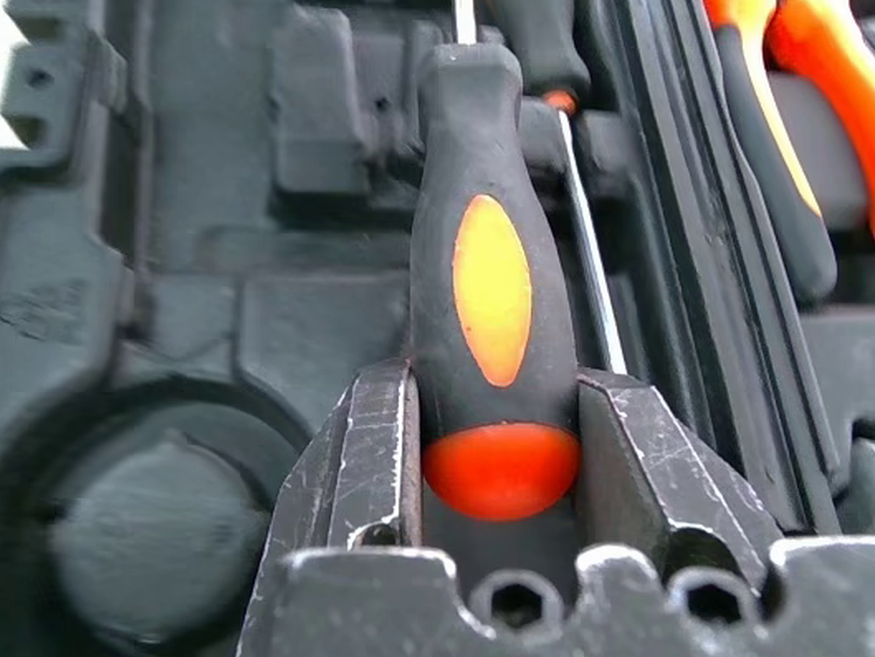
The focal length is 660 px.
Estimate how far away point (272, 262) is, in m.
0.15
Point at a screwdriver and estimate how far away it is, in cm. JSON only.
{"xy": [493, 353], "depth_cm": 9.2}
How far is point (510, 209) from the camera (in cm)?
10.2
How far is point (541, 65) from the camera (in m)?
0.16
